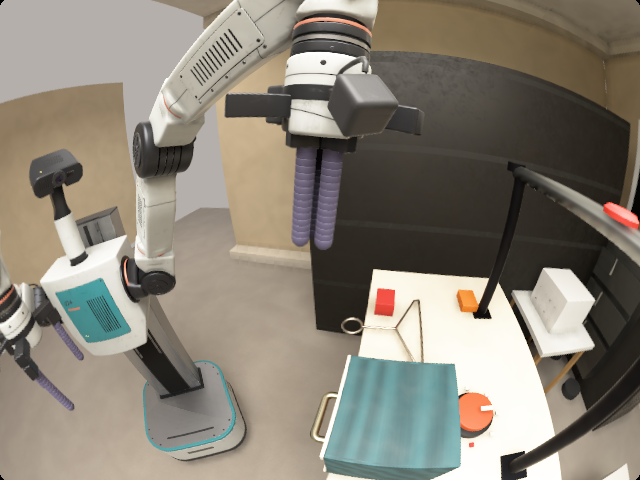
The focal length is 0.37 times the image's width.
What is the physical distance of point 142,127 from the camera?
0.284 m

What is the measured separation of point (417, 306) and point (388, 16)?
2123 millimetres

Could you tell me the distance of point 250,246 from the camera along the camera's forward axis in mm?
2669

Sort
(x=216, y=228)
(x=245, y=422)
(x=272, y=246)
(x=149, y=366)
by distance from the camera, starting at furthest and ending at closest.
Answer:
(x=216, y=228), (x=272, y=246), (x=245, y=422), (x=149, y=366)

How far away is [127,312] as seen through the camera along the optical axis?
499 mm

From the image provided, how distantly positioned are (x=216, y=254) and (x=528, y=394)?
2.993m

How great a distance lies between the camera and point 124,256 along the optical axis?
510 mm

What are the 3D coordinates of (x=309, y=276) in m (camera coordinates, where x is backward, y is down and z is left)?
(-2.273, 0.350, 0.101)

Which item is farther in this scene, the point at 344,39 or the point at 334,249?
the point at 334,249

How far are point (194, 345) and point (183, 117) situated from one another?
1.721 metres

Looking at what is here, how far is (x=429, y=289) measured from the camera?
80.9 cm

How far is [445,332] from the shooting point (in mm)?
618

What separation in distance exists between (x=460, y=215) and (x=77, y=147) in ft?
14.197

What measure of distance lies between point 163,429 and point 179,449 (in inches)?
5.30

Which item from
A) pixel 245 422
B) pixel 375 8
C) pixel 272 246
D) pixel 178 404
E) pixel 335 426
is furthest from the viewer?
pixel 272 246

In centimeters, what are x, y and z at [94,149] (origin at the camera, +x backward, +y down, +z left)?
(-220.7, -132.4, 329.8)

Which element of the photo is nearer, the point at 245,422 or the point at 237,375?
the point at 245,422

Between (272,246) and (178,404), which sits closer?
(178,404)

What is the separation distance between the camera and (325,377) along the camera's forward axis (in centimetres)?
128.9

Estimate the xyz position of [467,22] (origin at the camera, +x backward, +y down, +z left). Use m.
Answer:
(-1.100, -1.779, -1.207)

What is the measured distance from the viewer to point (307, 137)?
6.85 inches

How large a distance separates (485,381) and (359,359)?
1.279 feet

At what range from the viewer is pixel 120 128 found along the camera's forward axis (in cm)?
256.7
